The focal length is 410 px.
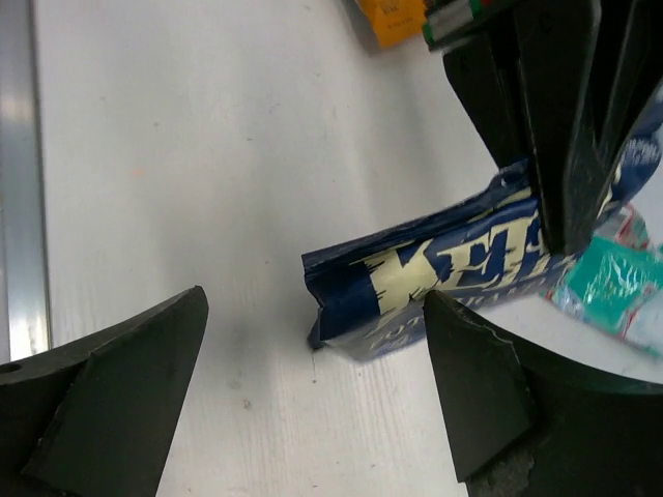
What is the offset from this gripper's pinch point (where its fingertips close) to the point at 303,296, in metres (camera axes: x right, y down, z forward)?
(-0.015, 0.014, 0.144)

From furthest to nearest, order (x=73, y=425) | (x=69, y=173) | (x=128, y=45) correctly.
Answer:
1. (x=128, y=45)
2. (x=69, y=173)
3. (x=73, y=425)

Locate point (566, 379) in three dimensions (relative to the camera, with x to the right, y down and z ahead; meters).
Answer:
(0.041, 0.022, 0.070)

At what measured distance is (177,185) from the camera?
0.281 metres

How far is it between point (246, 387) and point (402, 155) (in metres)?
0.227

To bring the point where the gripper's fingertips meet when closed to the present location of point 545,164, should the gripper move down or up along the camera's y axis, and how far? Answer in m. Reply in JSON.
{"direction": "up", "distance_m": 0.045}

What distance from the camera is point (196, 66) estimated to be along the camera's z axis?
307 millimetres

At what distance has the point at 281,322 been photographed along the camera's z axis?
11.18 inches

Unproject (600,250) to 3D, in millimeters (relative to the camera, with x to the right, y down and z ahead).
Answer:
(247, -4, 370)

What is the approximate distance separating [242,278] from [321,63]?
0.199 m

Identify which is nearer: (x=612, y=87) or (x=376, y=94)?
(x=612, y=87)

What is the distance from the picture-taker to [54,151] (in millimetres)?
259

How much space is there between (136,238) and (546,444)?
26.0 cm

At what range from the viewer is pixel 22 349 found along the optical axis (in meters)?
0.231

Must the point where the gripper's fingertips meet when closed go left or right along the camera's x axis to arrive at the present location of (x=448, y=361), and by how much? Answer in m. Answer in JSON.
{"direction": "right", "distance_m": 0.041}

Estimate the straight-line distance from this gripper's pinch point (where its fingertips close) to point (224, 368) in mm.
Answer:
144

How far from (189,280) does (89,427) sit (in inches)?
7.77

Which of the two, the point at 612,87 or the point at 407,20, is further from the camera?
the point at 407,20

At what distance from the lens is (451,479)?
300 millimetres

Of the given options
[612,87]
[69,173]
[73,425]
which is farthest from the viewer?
[69,173]

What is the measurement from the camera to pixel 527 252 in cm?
13.7

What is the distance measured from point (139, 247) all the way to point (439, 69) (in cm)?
31.8

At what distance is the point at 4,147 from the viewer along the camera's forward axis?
0.253 m

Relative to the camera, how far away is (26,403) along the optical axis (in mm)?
62

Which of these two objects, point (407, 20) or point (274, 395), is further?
point (407, 20)

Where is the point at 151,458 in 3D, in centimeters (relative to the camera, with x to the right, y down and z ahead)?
(-4.8, 5.4, 10.6)

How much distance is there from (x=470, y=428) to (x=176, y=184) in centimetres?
24.7
